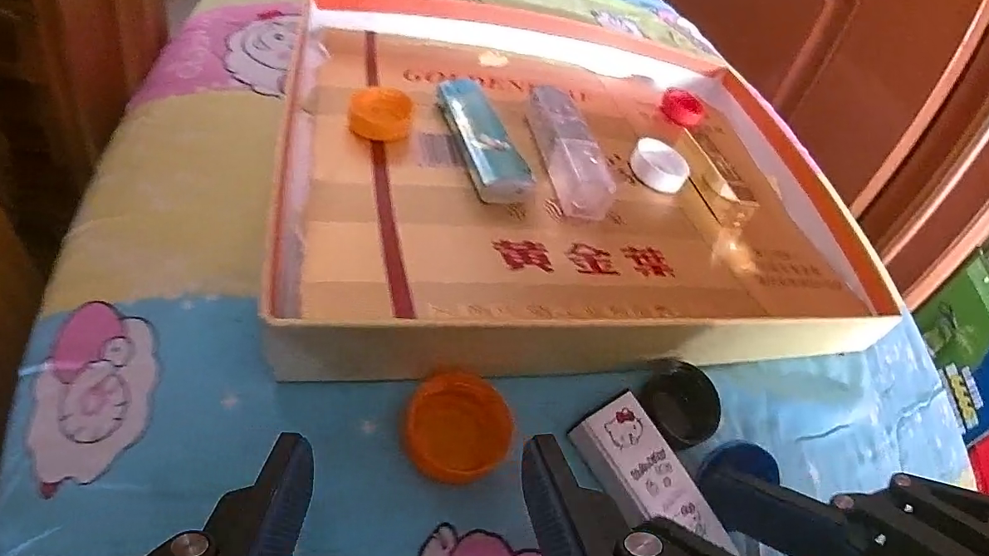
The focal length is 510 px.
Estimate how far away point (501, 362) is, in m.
0.15
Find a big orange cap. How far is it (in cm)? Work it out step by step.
Pixel: (457, 425)
Opposite edges: (415, 468), (495, 388)
Apparent size = sqrt((495 - 415)^2 + (468 - 388)^2) = 113 px
Real size: about 3.3 cm
Depth = focal length * real size / apparent size = 510 * 3.3 / 113 = 14.9 cm
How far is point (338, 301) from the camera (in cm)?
15.2
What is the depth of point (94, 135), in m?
0.22
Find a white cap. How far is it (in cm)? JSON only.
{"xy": [661, 165], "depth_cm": 23.0}
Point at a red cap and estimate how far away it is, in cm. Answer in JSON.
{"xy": [682, 107], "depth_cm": 27.7}
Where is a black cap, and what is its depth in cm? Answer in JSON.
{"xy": [682, 401], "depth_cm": 15.7}
